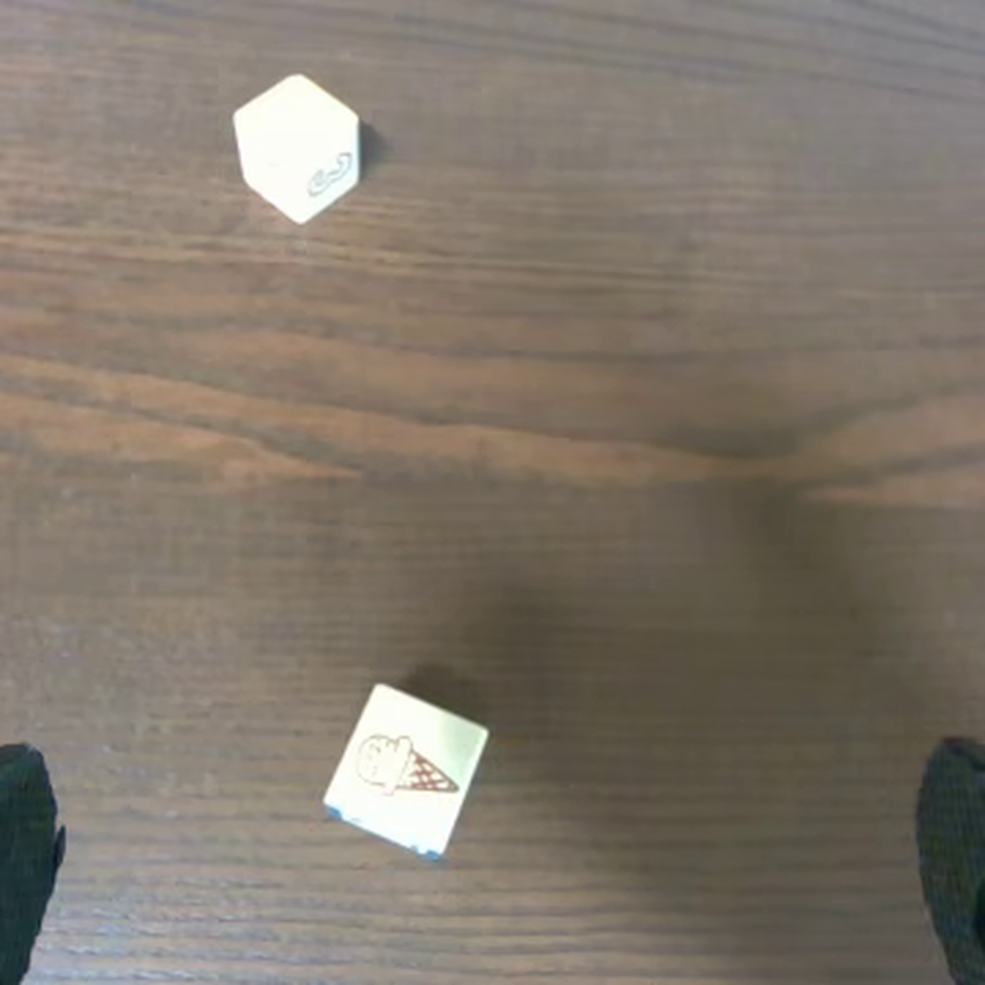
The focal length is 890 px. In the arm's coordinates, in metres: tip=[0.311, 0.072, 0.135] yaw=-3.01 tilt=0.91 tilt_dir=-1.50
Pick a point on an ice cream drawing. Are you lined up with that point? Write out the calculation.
Ice cream drawing: at (392, 767)
Where the gripper would land if it went straight down: (426, 892)
Error right in the picture ≈ -0.010 m
Error up in the picture ≈ 0.025 m
Picture right, in the arm's axes = (cos(yaw), sin(yaw)) = (cos(-3.01), sin(-3.01)) = (-0.991, -0.131)
Picture up, in the arm's axes = (-sin(yaw), cos(yaw)) = (0.131, -0.991)
Move = error right × picture right + error up × picture up = -0.010 × (-0.991, -0.131) + 0.025 × (0.131, -0.991) = (0.013, -0.023) m
New position = tip + move = (0.311, 0.072) + (0.013, -0.023) = (0.324, 0.049) m
Distance to move = √(0.013² + (-0.023)²) = 0.026 m
Lined up (within 0.02 m)? 0.026 ≥ 0.02, so no
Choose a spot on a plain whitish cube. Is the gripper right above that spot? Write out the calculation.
Plain whitish cube: at (296, 127)
Where the gripper would land if it went straight down: (426, 892)
Error right in the picture ≈ -0.051 m
Error up in the picture ≈ 0.226 m
Picture right, in the arm's axes = (cos(yaw), sin(yaw)) = (cos(-3.01), sin(-3.01)) = (-0.991, -0.131)
Picture up, in the arm's axes = (-sin(yaw), cos(yaw)) = (0.131, -0.991)
Move = error right × picture right + error up × picture up = -0.051 × (-0.991, -0.131) + 0.226 × (0.131, -0.991) = (0.080, -0.217) m
New position = tip + move = (0.311, 0.072) + (0.080, -0.217) = (0.391, -0.145) m
Distance to move = √(0.080² + (-0.217)²) = 0.231 m
Lined up (within 0.02 m)? 0.231 ≥ 0.02, so no
